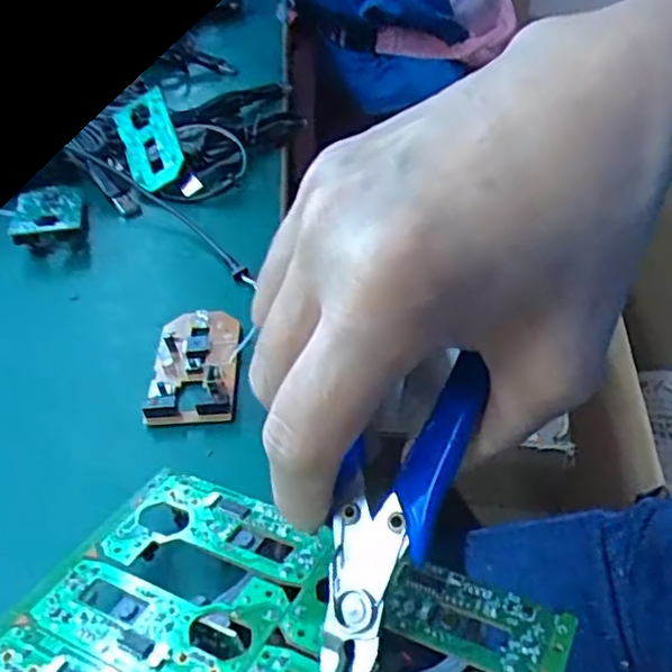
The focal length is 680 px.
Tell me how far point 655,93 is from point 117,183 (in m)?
0.330

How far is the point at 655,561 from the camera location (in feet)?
1.225

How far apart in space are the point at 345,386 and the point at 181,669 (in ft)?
0.301

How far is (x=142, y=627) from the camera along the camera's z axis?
0.188m

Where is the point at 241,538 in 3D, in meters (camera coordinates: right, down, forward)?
(-0.030, 0.064, 0.216)

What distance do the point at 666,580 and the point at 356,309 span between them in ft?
1.040

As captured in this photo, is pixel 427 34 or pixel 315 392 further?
pixel 427 34

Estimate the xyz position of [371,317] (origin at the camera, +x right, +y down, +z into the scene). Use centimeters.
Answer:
(0.7, -0.4, 14.1)

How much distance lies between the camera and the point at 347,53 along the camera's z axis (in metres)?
0.864

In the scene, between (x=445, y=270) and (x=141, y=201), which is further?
(x=141, y=201)

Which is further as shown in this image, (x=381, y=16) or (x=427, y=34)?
(x=427, y=34)

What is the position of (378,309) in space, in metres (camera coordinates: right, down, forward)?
(0.009, -0.005, 0.140)

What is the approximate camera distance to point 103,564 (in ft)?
0.686

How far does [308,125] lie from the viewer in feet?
1.631

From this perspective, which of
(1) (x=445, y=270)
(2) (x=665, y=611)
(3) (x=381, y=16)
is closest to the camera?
(1) (x=445, y=270)

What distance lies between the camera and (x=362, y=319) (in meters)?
0.141

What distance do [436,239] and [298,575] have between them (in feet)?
0.372

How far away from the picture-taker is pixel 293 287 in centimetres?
16.3

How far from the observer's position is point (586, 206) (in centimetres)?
15.0

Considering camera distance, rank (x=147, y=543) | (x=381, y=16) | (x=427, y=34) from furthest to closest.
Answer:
(x=427, y=34), (x=381, y=16), (x=147, y=543)

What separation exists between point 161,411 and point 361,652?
0.467ft

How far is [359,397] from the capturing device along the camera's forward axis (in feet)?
0.489

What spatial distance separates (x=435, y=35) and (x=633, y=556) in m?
0.740
